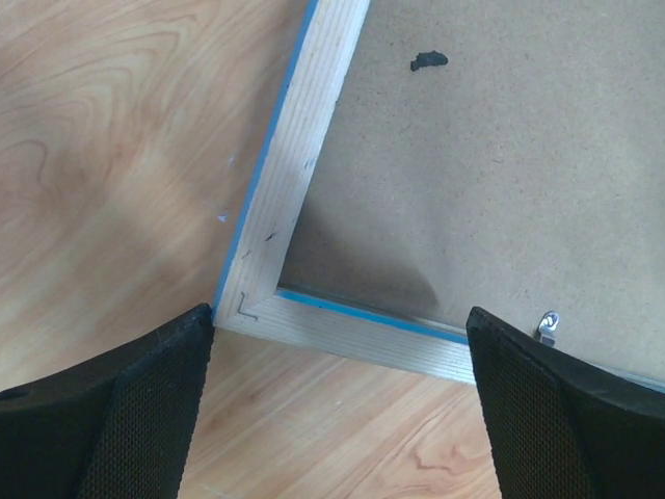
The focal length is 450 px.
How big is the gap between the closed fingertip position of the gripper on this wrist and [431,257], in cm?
3.8

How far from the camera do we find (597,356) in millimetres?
184

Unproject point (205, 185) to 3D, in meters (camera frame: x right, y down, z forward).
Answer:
(-0.040, -0.020, 0.144)

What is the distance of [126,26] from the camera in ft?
0.424

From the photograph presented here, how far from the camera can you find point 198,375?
0.130 meters

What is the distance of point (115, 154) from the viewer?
0.136 metres

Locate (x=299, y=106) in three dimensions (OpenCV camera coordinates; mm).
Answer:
(-10, -42, 133)

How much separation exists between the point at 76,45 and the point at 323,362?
0.417 ft

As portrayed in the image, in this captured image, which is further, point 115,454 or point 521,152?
point 521,152

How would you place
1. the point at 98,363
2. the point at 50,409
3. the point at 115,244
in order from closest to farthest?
the point at 50,409 → the point at 98,363 → the point at 115,244

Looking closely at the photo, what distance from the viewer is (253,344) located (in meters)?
0.159

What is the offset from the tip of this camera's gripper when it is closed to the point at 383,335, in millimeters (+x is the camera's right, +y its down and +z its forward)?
(15, 9, 4)

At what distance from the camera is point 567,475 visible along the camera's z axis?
8.0 cm

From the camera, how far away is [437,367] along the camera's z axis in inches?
6.32

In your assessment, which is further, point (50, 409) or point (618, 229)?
point (618, 229)

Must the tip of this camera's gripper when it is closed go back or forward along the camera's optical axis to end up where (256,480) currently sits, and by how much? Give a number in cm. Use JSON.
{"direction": "forward", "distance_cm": 2.2}

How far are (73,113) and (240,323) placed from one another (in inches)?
3.11

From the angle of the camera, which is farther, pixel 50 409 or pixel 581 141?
pixel 581 141

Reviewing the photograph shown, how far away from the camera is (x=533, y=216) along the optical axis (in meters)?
0.164

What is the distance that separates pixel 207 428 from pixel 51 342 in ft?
0.194

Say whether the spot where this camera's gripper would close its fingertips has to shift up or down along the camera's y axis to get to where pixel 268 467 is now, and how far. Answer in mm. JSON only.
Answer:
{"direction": "down", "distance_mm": 63}

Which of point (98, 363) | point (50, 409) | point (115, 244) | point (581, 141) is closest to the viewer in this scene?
point (50, 409)

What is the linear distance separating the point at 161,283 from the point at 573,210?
150mm

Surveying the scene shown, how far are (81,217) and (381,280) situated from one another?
0.097 m

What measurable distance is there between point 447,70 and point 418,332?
88mm

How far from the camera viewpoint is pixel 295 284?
150 millimetres

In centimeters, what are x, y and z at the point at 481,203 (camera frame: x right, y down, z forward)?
(5.3, -1.6, 15.9)
